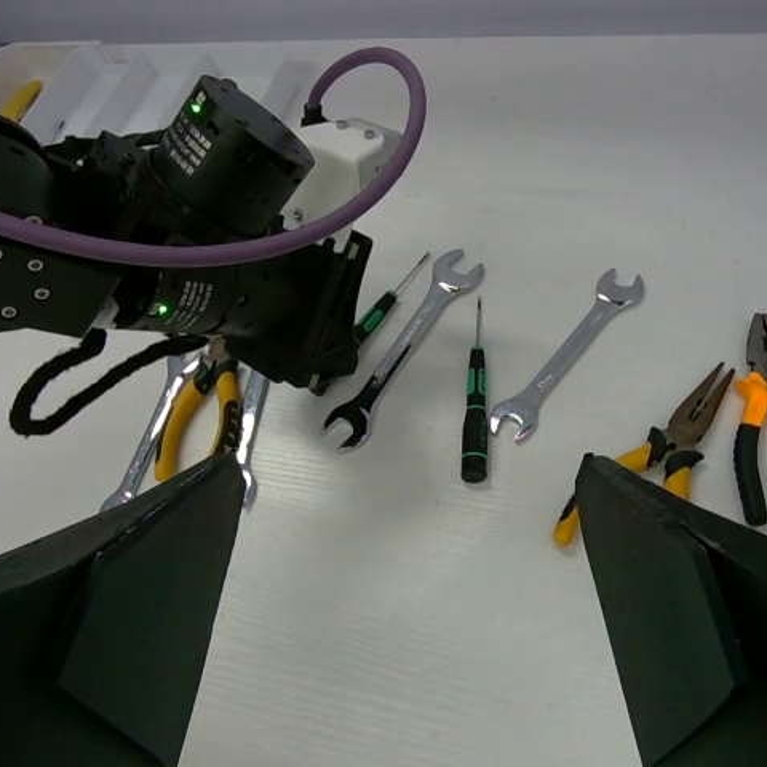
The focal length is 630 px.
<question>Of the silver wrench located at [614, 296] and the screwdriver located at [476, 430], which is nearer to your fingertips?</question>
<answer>The screwdriver</answer>
